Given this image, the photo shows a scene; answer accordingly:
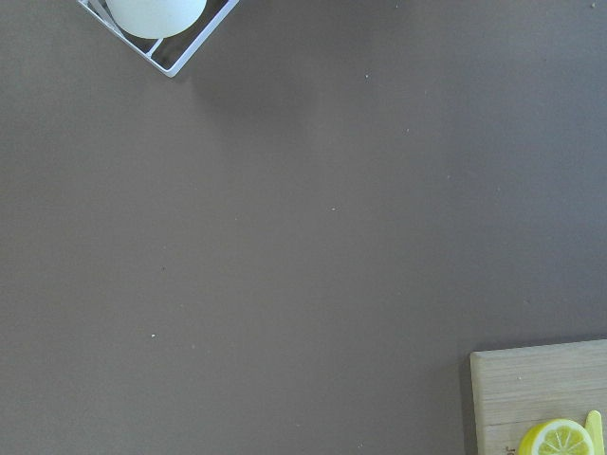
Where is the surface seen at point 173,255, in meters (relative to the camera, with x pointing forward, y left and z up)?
(0.421, 0.125, -0.024)

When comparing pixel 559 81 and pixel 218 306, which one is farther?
pixel 559 81

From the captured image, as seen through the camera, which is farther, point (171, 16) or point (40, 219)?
point (40, 219)

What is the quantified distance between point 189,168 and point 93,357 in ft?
0.66

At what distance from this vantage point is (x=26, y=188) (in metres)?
0.42

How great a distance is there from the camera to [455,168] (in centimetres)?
44.0

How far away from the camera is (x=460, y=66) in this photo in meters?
0.45

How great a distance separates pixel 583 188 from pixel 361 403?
0.31 meters

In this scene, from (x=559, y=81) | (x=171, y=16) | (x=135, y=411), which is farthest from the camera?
(x=559, y=81)

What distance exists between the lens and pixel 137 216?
42.1cm

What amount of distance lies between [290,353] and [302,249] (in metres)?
0.10

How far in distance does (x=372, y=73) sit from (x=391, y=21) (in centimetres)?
5.8

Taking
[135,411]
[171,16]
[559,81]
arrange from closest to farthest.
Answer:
[171,16]
[135,411]
[559,81]

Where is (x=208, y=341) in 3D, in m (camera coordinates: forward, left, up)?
(0.419, 0.091, -0.106)

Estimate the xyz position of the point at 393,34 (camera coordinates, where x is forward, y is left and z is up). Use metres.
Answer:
(0.444, -0.090, 0.197)

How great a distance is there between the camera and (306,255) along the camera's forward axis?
0.43 meters

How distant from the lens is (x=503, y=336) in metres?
0.43

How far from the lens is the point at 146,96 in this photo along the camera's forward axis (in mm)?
428

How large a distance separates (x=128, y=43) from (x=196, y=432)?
1.238 feet

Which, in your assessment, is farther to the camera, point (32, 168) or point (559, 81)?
point (559, 81)

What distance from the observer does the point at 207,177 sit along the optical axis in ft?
1.40

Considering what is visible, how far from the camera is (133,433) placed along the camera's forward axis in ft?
1.35

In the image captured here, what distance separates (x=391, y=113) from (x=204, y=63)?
0.19 metres
